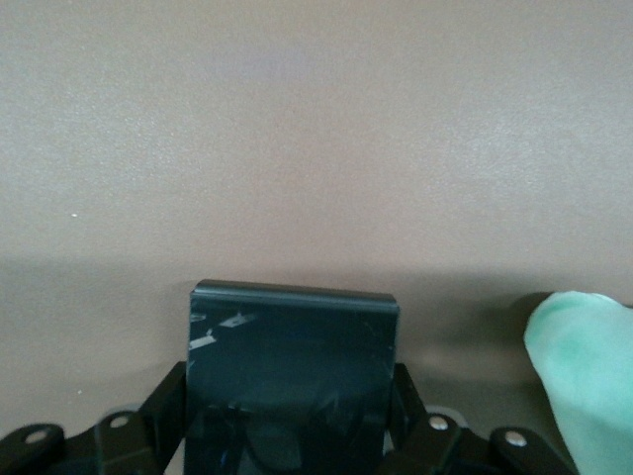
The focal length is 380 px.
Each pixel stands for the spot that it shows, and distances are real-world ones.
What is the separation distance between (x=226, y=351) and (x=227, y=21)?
0.125 m

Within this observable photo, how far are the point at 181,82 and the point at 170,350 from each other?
0.105 metres

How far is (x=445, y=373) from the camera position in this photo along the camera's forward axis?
0.522ft

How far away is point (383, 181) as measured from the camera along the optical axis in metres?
0.154

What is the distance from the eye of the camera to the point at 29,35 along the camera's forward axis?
142 millimetres

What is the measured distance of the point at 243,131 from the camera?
14.9cm

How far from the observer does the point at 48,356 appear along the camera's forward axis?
0.148 metres

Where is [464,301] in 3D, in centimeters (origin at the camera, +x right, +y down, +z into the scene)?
(6.0, 2.6, 15.8)

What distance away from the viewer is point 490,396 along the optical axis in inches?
6.33

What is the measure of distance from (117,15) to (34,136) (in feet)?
0.182

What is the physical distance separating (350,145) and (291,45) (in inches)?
1.79

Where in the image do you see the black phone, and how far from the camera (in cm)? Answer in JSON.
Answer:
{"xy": [293, 376], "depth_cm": 13.7}

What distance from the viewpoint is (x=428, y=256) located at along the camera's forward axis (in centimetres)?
15.6

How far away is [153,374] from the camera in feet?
0.495

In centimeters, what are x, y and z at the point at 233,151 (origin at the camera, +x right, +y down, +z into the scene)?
(-3.3, -3.4, 14.9)
